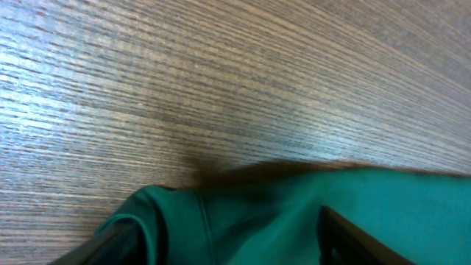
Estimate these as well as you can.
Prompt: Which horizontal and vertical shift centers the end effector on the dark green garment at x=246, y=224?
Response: right: 0.6 cm and down: 1.8 cm

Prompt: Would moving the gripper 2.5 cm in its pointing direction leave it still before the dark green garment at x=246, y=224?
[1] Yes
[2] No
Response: [2] No

